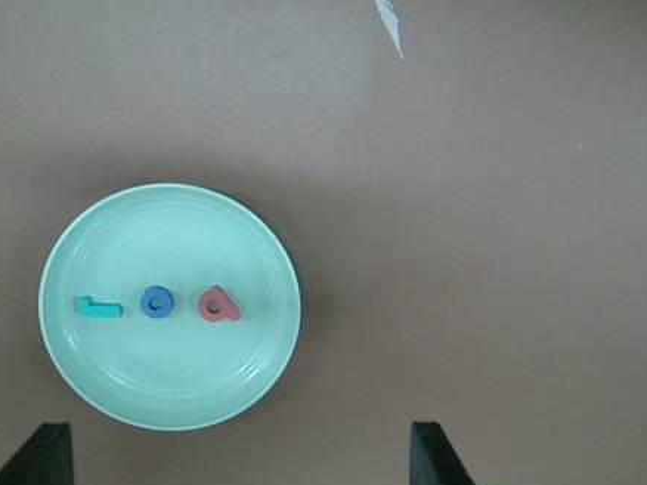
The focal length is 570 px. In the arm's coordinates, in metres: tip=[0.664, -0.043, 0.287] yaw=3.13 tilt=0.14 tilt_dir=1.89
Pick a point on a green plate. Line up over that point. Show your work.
Green plate: pixel (170, 241)
Going straight down, the gripper lands at: (249, 221)
Error right in the picture ≈ -0.063 m
Error up in the picture ≈ -0.018 m
Picture right, in the arm's axes = (cos(yaw), sin(yaw)) = (cos(3.13), sin(3.13)) = (-1.000, 0.012)
Picture up, in the arm's axes = (-sin(yaw), cos(yaw)) = (-0.012, -1.000)
Move = error right × picture right + error up × picture up = -0.063 × (-1.000, 0.012) + (-0.018) × (-0.012, -1.000) = (0.063, 0.017) m
Target = tip + move = (0.664, -0.043) + (0.063, 0.017) = (0.727, -0.026) m
Length of the move = √(0.063² + 0.017²) = 0.065 m
Lined up already (within 0.02 m)? 0.065 ≥ 0.02, so no
